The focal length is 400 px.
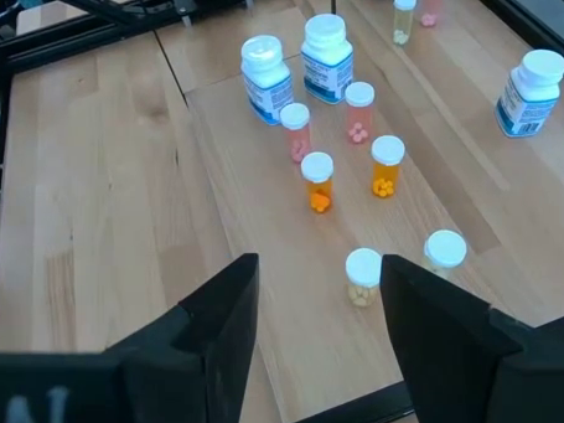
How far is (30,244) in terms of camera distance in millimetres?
465

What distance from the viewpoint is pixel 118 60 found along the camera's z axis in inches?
24.79

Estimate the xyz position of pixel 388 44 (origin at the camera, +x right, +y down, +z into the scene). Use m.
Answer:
(0.151, -0.237, 0.558)

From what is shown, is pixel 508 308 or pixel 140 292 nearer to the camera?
pixel 508 308

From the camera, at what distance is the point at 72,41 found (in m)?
0.646

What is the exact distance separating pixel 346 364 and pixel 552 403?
0.276 metres

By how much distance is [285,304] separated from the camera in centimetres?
33.9

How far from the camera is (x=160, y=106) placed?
21.99 inches

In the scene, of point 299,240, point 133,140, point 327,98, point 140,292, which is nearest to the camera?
point 299,240

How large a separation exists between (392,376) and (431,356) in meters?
0.246

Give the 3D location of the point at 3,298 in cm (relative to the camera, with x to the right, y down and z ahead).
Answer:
(-30.4, 9.5, 43.2)

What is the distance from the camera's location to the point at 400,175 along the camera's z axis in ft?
1.275

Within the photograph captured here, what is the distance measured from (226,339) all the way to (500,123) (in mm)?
482

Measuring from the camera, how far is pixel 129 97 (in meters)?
0.578

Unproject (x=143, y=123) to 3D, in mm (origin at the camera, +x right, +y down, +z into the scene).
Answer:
(-191, -121, 545)

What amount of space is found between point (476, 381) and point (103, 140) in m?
0.562

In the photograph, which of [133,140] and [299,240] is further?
[133,140]

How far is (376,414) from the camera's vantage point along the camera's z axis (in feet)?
0.955

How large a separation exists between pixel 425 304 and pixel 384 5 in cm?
63.7

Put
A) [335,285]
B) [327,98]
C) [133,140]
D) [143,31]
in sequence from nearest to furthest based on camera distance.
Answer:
1. [335,285]
2. [327,98]
3. [133,140]
4. [143,31]

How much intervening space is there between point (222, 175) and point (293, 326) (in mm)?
177

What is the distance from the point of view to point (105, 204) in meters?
0.481

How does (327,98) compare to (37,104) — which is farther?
(37,104)
